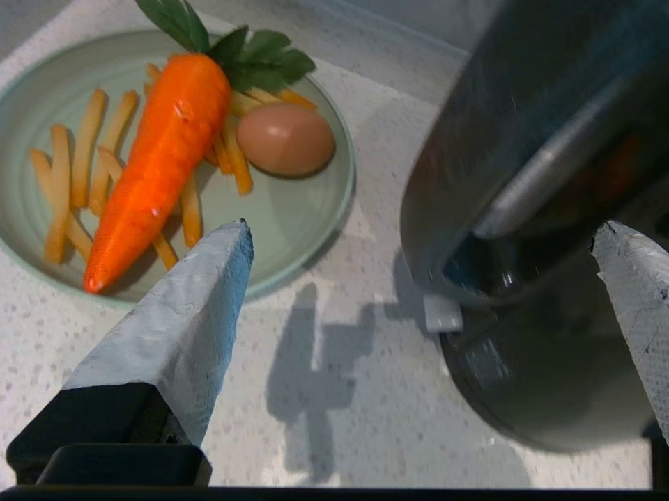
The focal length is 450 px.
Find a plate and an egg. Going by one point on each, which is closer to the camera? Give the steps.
Plate: at (8, 229), depth ≈ 22.7 cm
Egg: at (286, 139), depth ≈ 26.8 cm
Compare the depths: 22.7 < 26.8
Answer: plate
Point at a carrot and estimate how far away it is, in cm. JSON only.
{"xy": [161, 152], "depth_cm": 23.9}
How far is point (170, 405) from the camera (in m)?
0.078
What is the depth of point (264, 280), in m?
0.237
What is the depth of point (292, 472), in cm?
22.0
